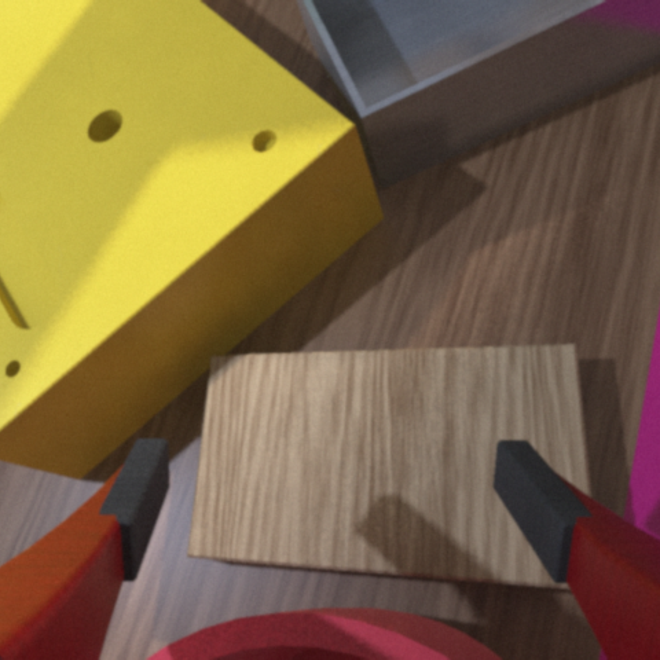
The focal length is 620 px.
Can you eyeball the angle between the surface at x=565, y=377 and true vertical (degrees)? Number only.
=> 90
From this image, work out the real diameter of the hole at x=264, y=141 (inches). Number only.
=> 0.3
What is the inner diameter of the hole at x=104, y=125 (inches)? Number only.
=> 0.5
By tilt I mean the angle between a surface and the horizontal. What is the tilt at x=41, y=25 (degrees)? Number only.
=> 0
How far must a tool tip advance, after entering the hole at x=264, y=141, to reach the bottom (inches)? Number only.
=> 0.2
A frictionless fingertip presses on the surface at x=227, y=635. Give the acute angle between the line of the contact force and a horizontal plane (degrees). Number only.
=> 90
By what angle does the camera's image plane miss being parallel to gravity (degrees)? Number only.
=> 64
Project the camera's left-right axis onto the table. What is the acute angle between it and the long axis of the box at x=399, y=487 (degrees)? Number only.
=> 3
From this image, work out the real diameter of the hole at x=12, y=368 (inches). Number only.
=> 0.2
